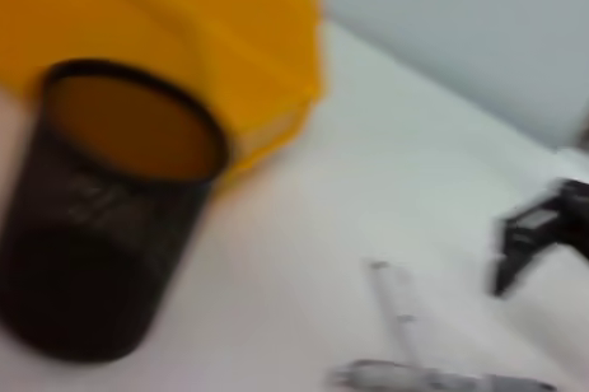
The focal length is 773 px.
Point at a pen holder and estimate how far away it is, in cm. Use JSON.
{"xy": [103, 208], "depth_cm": 29.3}
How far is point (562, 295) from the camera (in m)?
0.56
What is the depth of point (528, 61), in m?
0.79
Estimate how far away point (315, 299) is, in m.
0.43
